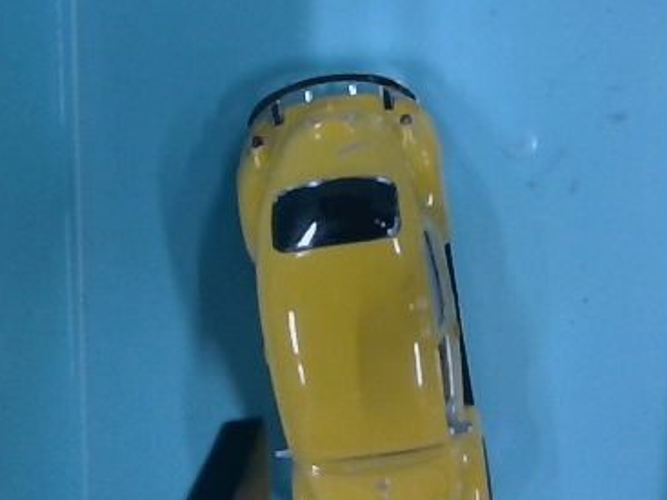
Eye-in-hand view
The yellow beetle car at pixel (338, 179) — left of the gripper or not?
Yes.

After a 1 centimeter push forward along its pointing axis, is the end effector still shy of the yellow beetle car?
Yes.

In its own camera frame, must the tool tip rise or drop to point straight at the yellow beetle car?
up

